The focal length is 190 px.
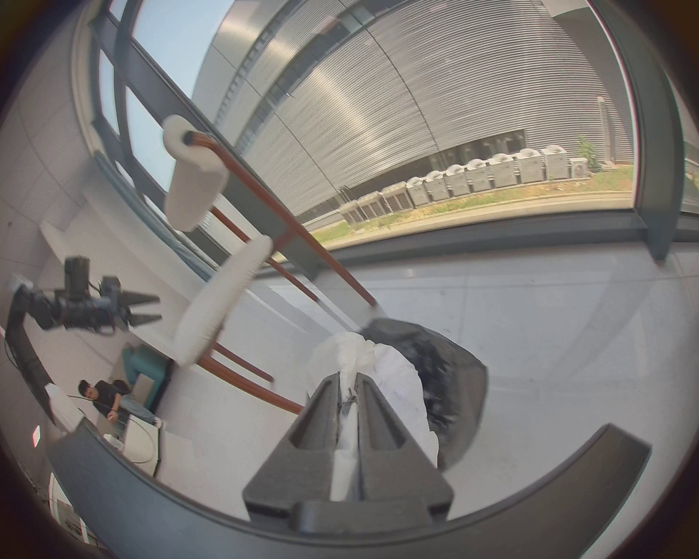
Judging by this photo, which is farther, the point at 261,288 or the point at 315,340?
the point at 261,288

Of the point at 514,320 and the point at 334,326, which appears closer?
the point at 514,320

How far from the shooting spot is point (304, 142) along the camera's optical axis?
60.3 cm

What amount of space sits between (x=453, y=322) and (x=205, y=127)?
1260 mm

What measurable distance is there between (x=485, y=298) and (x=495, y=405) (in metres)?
0.276

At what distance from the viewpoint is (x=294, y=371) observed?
70.2 cm

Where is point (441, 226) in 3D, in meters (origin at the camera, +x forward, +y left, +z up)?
(0.639, -0.341, 0.197)

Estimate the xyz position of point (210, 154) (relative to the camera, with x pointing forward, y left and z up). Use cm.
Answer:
(29.5, 28.7, 26.3)

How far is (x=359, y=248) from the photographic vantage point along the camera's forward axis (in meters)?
0.901

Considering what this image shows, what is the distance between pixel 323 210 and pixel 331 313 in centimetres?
47.2

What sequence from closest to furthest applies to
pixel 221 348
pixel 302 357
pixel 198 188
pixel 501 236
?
pixel 198 188, pixel 501 236, pixel 221 348, pixel 302 357

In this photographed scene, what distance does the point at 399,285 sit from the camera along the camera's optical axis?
680 millimetres

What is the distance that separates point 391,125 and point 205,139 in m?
0.477

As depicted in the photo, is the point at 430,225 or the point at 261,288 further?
the point at 261,288

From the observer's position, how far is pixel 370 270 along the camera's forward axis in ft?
2.751

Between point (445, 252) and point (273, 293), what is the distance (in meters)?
1.154

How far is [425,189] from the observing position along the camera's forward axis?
22.16 inches

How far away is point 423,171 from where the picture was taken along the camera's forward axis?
519 millimetres

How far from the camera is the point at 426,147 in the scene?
1.503 feet

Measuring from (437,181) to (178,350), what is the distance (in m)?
0.779

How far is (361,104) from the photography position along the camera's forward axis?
428 millimetres

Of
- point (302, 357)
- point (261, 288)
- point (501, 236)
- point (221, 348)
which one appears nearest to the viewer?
point (501, 236)

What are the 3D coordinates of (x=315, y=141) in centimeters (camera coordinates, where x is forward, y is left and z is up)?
(58.6, 11.7, 49.8)
